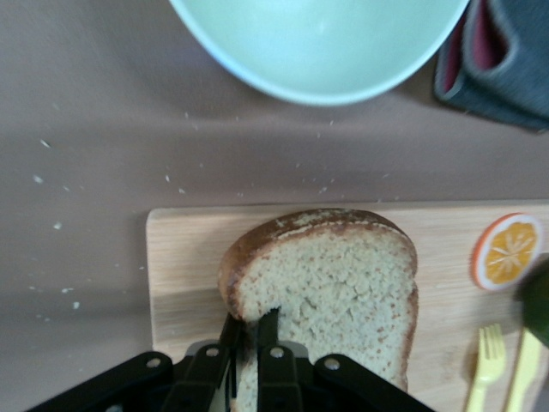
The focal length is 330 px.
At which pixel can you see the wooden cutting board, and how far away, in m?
[185,267], 0.170 m

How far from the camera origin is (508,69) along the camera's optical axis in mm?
151

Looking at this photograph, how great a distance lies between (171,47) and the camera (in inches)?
5.91

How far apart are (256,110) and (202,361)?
11.8 cm

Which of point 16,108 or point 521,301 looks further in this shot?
point 521,301

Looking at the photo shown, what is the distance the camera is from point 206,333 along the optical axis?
18.4 centimetres

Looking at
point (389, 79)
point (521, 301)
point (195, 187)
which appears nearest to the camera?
point (389, 79)

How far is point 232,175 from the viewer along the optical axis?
6.94 inches

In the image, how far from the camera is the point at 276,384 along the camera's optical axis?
0.309ft

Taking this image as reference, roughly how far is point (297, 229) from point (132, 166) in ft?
0.28

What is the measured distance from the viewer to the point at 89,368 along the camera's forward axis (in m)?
0.19

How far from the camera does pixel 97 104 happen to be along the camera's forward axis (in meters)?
0.15

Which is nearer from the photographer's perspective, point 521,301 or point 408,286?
point 408,286

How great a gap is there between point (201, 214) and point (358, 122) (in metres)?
0.10

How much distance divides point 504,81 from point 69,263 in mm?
232

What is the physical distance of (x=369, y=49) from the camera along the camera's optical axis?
13.7cm

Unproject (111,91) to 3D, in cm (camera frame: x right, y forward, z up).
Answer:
(-7.4, 14.9, 5.2)

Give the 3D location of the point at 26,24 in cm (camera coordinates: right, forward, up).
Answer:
(-10.1, 13.4, 7.4)
